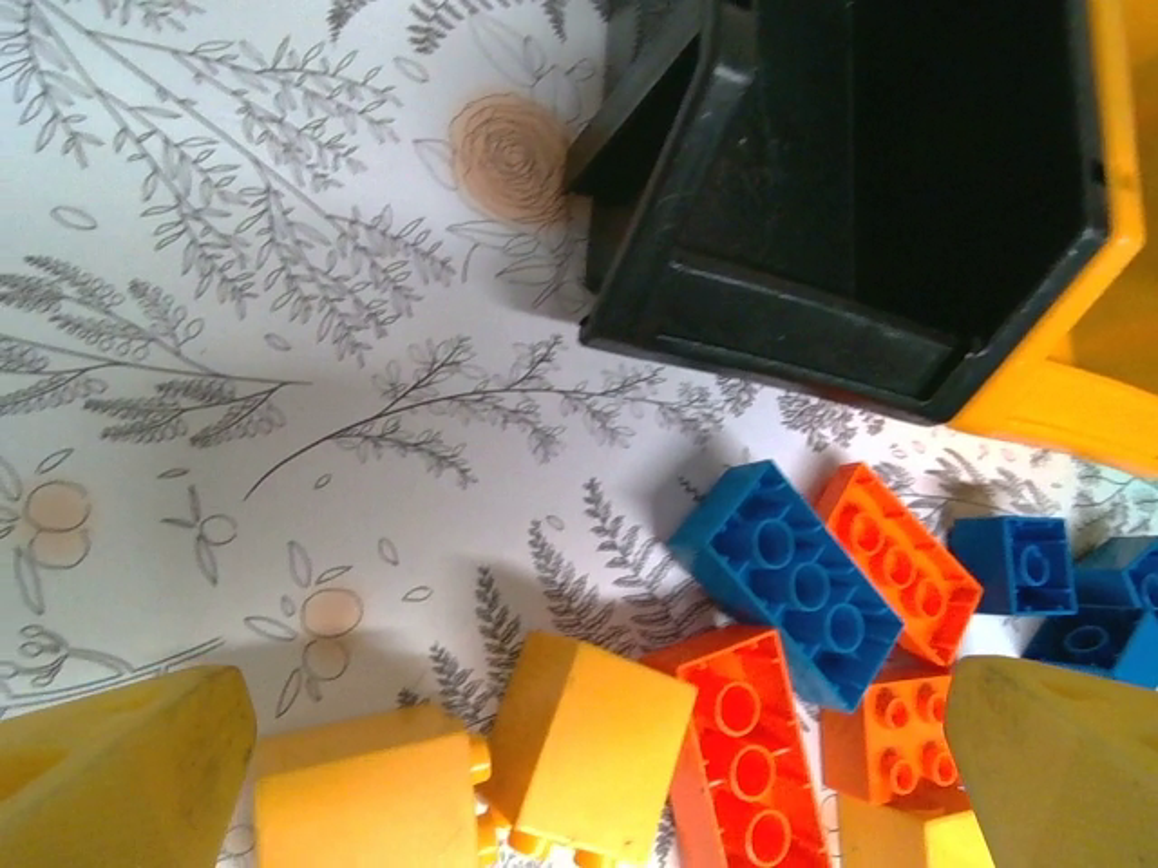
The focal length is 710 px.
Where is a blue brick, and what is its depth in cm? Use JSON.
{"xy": [753, 543], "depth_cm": 18.3}
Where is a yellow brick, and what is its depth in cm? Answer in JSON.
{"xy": [368, 791], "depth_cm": 12.7}
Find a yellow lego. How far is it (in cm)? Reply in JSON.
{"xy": [592, 724], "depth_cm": 14.7}
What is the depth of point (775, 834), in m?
0.173
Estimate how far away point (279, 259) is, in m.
0.166
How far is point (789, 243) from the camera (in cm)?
23.2
